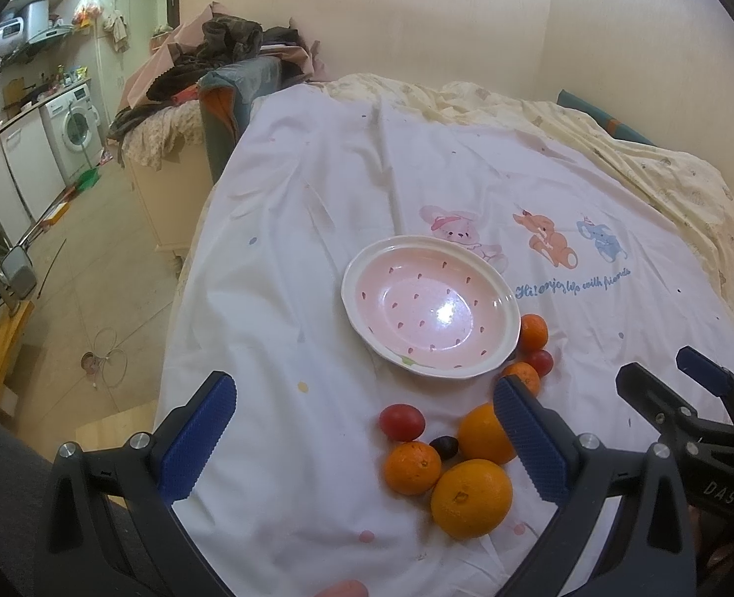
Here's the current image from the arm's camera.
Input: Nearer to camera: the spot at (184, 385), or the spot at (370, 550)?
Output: The spot at (370, 550) is the nearer one.
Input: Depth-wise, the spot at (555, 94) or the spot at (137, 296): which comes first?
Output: The spot at (137, 296) is closest.
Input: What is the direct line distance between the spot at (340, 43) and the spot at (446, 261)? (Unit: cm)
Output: Close to 139.9cm.
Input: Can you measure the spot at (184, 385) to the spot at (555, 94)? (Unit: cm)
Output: Approximately 209.7cm.
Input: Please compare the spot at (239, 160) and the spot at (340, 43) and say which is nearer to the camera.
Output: The spot at (239, 160) is nearer the lens.
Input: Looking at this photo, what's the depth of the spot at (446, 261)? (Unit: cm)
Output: Roughly 38.0cm from the viewpoint.
